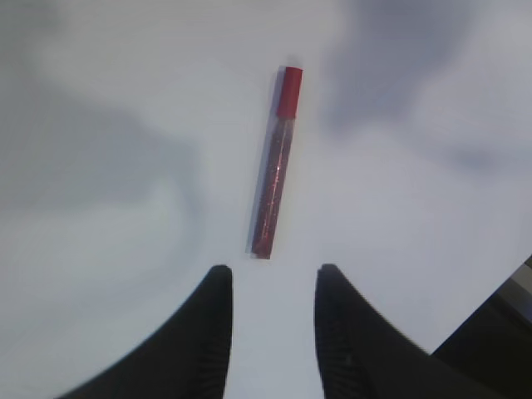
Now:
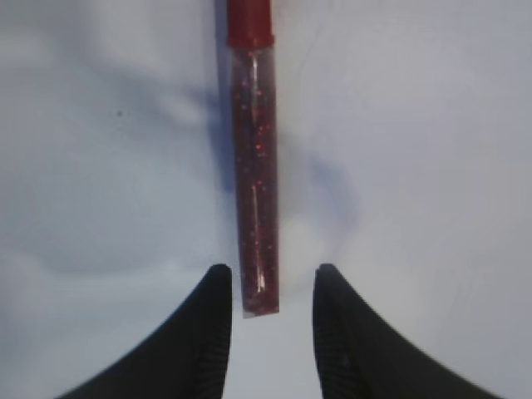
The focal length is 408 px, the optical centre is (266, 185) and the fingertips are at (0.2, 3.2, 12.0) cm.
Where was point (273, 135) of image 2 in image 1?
[286, 159]
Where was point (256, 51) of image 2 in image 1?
[287, 119]
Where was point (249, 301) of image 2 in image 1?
[256, 245]
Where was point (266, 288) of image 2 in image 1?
[267, 239]
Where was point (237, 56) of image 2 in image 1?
[279, 120]
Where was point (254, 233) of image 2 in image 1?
[270, 204]
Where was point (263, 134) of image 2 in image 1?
[283, 157]
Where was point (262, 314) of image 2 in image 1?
[260, 258]
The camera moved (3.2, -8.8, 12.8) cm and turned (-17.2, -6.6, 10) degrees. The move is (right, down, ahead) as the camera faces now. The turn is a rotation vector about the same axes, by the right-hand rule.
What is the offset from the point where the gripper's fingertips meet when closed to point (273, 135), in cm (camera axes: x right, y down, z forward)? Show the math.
Same point in image 1: (286, 159)
Lens distortion: small
With the camera's turn undone = (286, 159) rotated by (17.2, 6.6, -10) degrees = (320, 21)
Disparity in y = 21 - 135 = -114 px
Pixels from centre = 21 - 185 = -164 px
Depth = (focal length * move down - pixels from centre * move ahead) / disparity = (408 * (-8.8) - (-164) * 12.8) / (-114) = (-3590.4 - (-2099.2)) / (-114) = -1491.2 / (-114) = 13.1 cm
Right of the camera = (x - centre x) * depth / focal length = (273 - 266) * 13.1 / 408 = 0.2 cm
Down from the camera = (y - centre y) * depth / focal length = (135 - 185) * 13.1 / 408 = -1.6 cm
Offset = (right, down, depth) - fingertips = (0.2, -1.6, 13.1) - (0.2, 3.2, 12.0) = (0.0, -4.8, 1.1) cm
Between the fingers? no
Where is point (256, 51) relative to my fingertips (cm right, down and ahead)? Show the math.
Same point in image 1: (287, 119)
Lens distortion: small
With the camera's turn undone = (287, 119) rotated by (17.2, 6.6, -10) degrees = (315, -26)
Disparity in y = -26 - 51 = -77 px
Pixels from centre = -26 - 185 = -211 px
Depth = (focal length * move down - pixels from centre * move ahead) / disparity = (408 * (-8.8) - (-211) * 12.8) / (-77) = (-3590.4 - (-2700.8)) / (-77) = -889.6 / (-77) = 11.6 cm
Right of the camera = (x - centre x) * depth / focal length = (256 - 266) * 11.6 / 408 = -0.3 cm
Down from the camera = (y - centre y) * depth / focal length = (51 - 185) * 11.6 / 408 = -3.8 cm
Offset = (right, down, depth) - fingertips = (-0.3, -3.8, 11.6) - (0.2, 3.2, 12.0) = (-0.5, -7.0, -0.4) cm
Between the fingers? no
